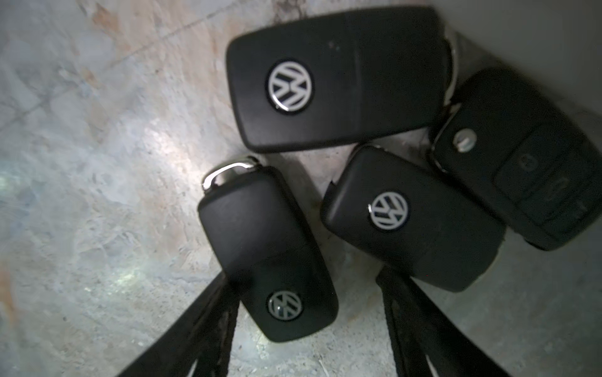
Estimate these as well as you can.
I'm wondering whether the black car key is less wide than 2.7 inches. Yes
